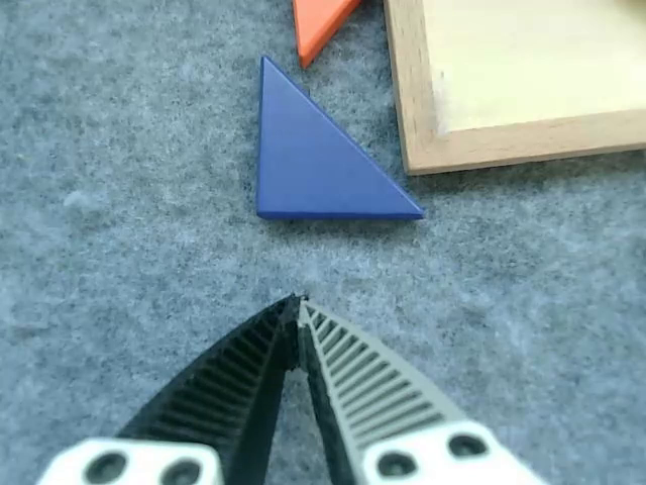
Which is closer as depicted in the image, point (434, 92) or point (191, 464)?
point (191, 464)

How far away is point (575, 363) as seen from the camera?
129 millimetres

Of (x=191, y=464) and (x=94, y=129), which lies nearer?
(x=191, y=464)

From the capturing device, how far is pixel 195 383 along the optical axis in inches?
3.66

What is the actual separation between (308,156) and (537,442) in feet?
0.336

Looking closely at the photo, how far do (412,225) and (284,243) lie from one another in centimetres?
3.8

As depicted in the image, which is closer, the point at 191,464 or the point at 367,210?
the point at 191,464

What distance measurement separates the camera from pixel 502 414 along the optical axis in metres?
0.129

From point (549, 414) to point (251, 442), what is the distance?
88mm

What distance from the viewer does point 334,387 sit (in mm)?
90

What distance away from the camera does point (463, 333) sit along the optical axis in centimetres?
13.1

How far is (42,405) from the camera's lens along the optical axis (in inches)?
5.28

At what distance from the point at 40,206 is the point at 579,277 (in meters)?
0.161

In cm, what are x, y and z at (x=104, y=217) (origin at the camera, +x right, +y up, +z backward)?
(-6.6, 0.7, -13.8)

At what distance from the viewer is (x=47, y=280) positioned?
0.449 ft

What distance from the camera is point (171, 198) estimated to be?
13.8 centimetres

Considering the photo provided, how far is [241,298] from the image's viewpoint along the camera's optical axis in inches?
5.28

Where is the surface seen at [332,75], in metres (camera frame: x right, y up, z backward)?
(0.003, 0.051, -0.139)

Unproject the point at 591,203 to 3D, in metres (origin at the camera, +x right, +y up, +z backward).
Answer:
(0.078, 0.011, -0.133)

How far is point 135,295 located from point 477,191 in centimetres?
10.6
